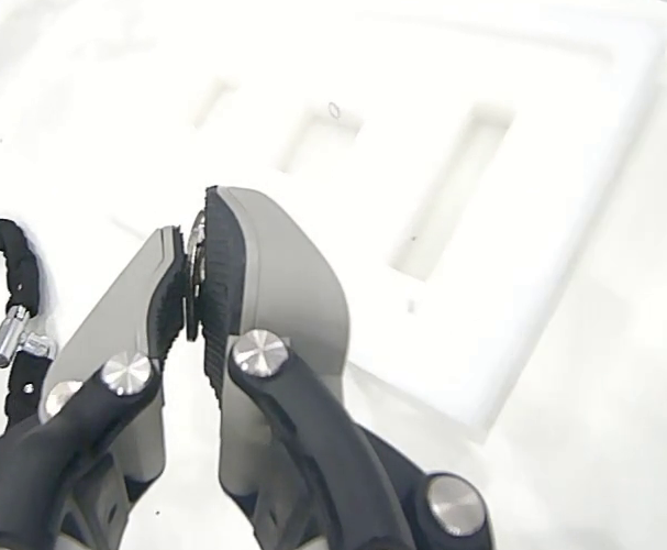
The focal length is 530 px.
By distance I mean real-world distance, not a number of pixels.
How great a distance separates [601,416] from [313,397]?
217 millimetres

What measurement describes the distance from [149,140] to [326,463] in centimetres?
33.1

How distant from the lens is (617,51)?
264mm

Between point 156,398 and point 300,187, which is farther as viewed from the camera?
point 300,187

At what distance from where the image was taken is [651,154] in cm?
28.2

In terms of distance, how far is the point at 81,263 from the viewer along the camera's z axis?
1.281 ft

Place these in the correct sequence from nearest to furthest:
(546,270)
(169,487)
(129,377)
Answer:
(129,377), (546,270), (169,487)

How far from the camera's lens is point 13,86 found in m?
0.50

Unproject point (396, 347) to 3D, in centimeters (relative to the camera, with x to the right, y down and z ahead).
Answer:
(2.6, 3.3, 25.8)

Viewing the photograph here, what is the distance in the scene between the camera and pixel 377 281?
0.896 feet

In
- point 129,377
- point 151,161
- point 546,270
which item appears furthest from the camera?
point 151,161

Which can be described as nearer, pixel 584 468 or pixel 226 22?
pixel 584 468

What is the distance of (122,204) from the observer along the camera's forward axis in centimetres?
33.7

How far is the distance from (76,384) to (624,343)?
0.25 m

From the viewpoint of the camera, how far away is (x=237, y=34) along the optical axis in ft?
1.19

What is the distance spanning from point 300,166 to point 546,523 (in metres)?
0.21

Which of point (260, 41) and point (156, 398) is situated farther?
point (260, 41)

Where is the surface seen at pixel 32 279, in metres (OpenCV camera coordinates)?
(-0.243, 0.007, 0.384)

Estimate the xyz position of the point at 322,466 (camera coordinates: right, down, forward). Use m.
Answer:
(-0.002, 0.026, 0.074)

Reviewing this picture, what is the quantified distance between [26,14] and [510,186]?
0.57 metres

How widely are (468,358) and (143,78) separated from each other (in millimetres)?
357

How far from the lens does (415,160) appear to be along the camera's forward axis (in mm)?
289

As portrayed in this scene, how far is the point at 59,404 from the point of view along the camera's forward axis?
0.08m
